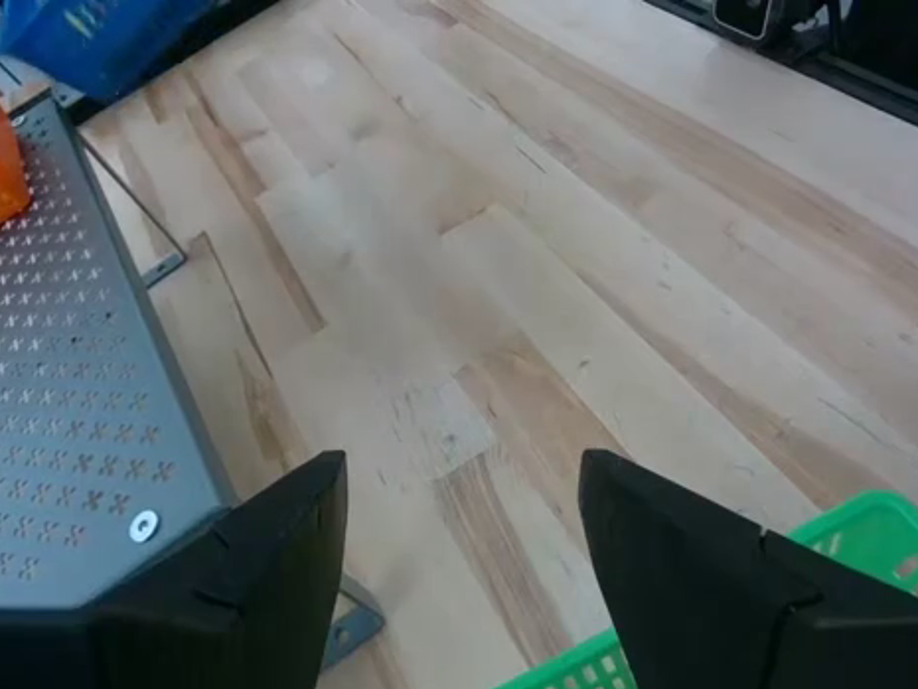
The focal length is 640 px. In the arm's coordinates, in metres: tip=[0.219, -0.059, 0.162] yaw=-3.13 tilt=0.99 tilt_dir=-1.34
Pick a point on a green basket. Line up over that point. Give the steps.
Green basket: at (873, 534)
Spot straight below the gripper: (580, 655)
Error right in the picture ≈ 0.101 m
Error up in the picture ≈ 0.024 m
Picture right, in the arm's axes = (cos(yaw), sin(yaw)) = (cos(-3.13), sin(-3.13)) = (-1.000, -0.012)
Picture up, in the arm's axes = (-sin(yaw), cos(yaw)) = (0.012, -1.000)
Move = error right × picture right + error up × picture up = 0.101 × (-1.000, -0.012) + 0.024 × (0.012, -1.000) = (-0.101, -0.025) m
Goal = tip + move = (0.219, -0.059) + (-0.101, -0.025) = (0.118, -0.084) m
Distance to move = √((-0.101)² + (-0.025)²) = 0.104 m
Lined up before moving (within 0.02 m)? 0.104 ≥ 0.02, so no
